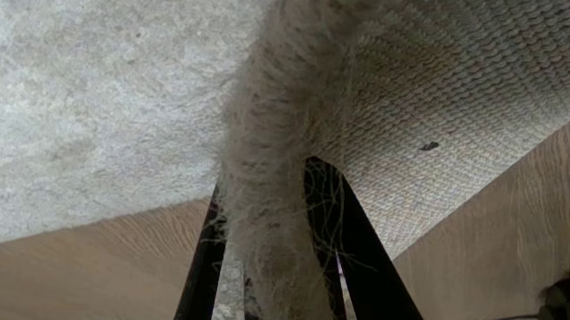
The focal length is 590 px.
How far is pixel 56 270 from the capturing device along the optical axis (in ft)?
2.029

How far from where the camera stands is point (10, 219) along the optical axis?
18.94 inches

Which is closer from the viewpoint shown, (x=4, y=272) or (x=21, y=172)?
(x=21, y=172)

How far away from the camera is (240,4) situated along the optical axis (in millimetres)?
290

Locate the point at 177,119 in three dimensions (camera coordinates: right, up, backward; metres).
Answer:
(-0.070, 0.026, -0.372)

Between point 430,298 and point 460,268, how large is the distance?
12.1cm

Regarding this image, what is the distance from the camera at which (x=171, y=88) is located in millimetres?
343

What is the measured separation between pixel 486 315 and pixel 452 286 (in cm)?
18.6

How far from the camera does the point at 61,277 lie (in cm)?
63.8

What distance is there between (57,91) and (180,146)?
9.5 cm

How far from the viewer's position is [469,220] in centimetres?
58.2

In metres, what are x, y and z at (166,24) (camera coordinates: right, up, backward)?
(-0.061, 0.069, -0.297)

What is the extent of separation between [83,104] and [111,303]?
46.5cm

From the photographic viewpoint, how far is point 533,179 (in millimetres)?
509

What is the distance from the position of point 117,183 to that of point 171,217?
8.1 centimetres

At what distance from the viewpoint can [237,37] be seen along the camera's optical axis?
12.25 inches

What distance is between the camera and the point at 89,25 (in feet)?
0.958

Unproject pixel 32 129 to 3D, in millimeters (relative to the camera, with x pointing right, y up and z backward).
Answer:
(-164, 20, -365)

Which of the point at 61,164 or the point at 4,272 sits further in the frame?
the point at 4,272

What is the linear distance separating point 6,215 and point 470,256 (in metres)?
0.490
